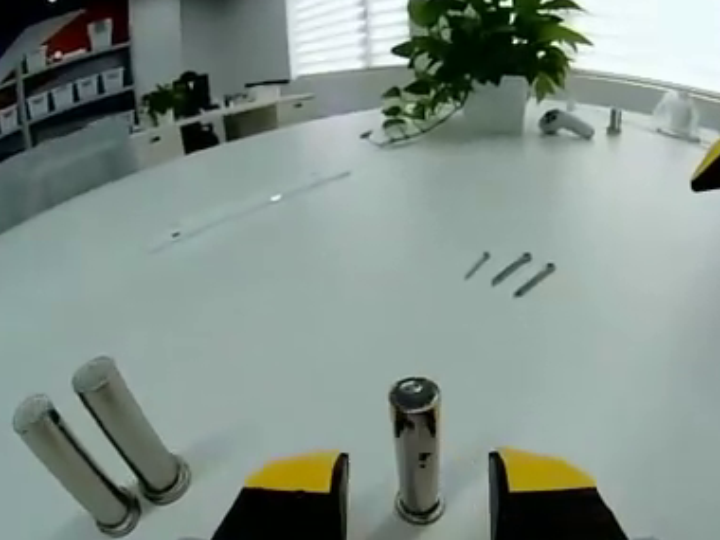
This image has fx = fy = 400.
The point at (703, 370) or the point at (421, 129), which one's closer?
Answer:
point at (703, 370)
Give an estimate of the distance between the point at (279, 16) and the point at (196, 459). In centimetres, please. Leave out the unit.
Answer:
464.2
So how far away from us is the point at (444, 328) in this picture, in centimetres? Leave out the unit.
Answer:
22.5
